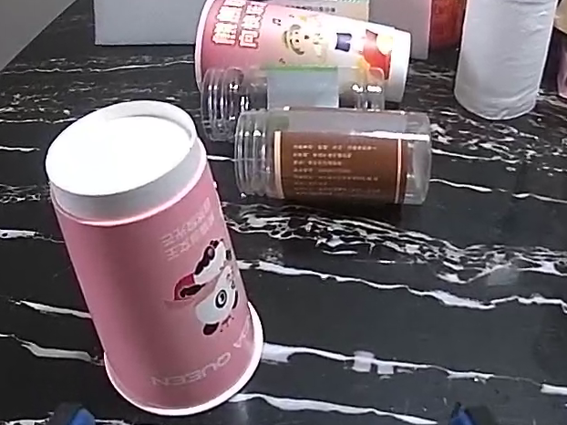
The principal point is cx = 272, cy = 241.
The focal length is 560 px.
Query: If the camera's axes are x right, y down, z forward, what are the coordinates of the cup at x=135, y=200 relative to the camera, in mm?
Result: (-47, -21, 192)
